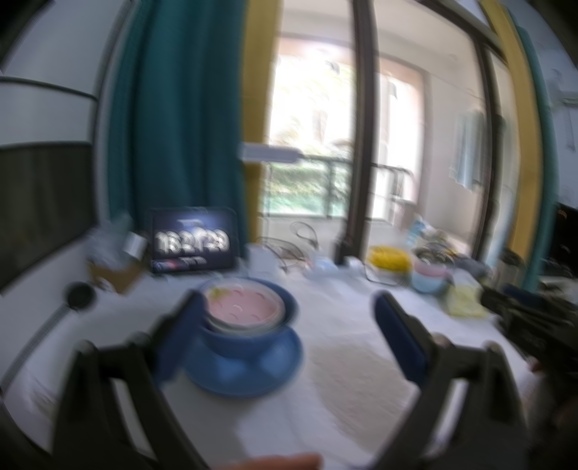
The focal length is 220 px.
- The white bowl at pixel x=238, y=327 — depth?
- 0.261 metres.
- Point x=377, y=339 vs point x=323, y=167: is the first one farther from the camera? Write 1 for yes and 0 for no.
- 0
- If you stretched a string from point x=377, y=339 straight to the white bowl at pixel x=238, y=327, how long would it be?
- 0.282 metres.
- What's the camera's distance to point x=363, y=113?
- 0.654 metres.
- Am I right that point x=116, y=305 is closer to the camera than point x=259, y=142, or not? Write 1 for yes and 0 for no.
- 1
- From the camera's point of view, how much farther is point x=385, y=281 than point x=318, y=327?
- 0.185 metres.
